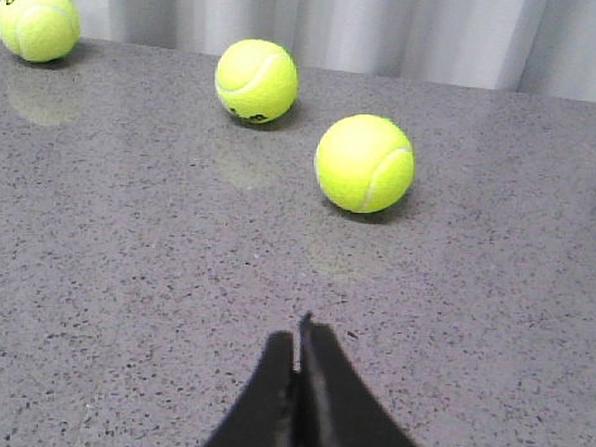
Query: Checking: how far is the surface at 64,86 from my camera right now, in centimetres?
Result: 52.5 cm
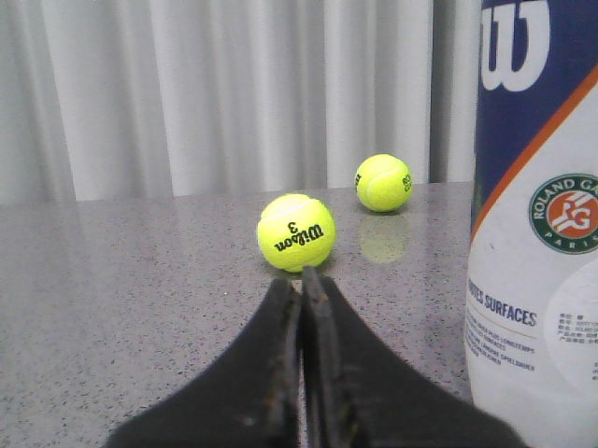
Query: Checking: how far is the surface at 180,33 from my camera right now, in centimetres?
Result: 61.5 cm
